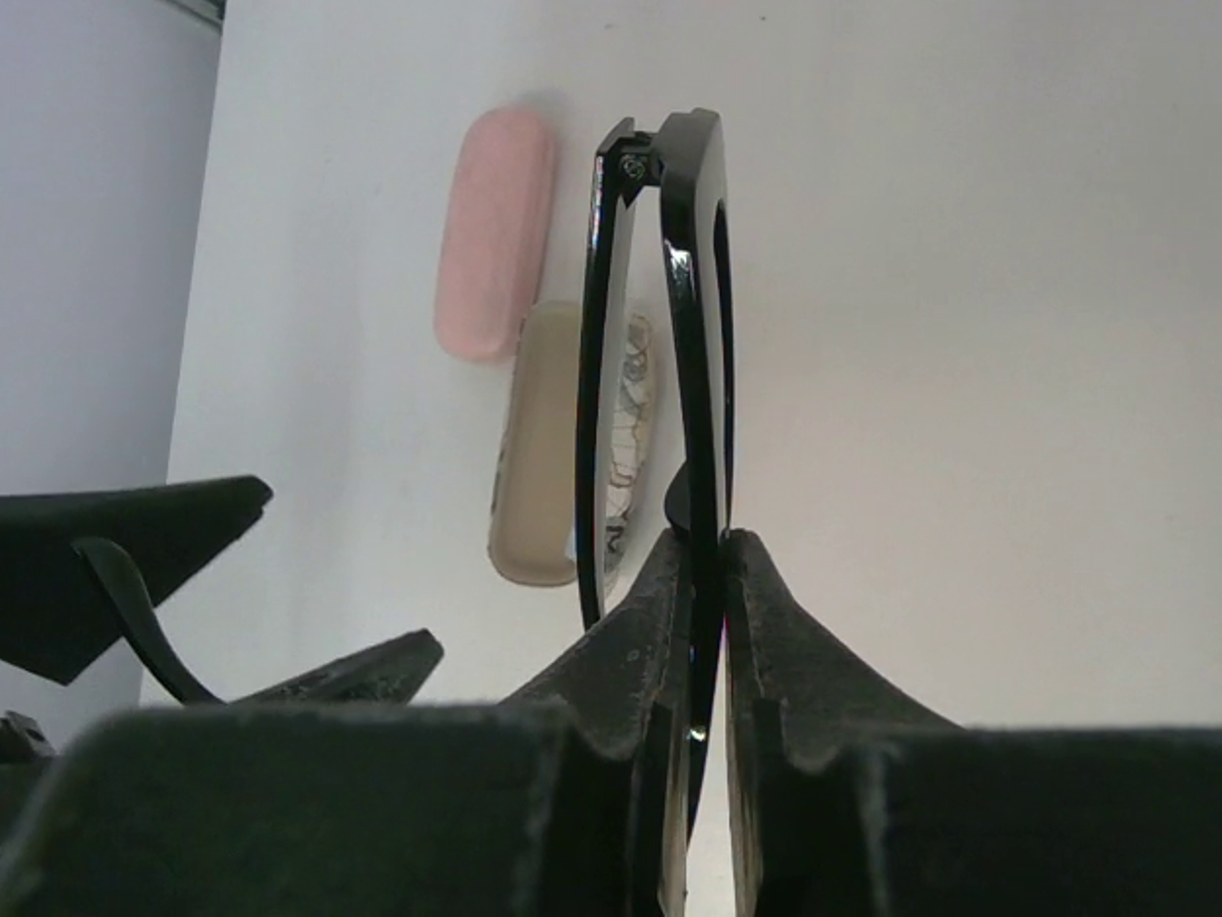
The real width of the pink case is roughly 2.4 inches.
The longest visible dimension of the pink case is 6.2 inches.
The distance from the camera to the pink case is 20.0 inches.
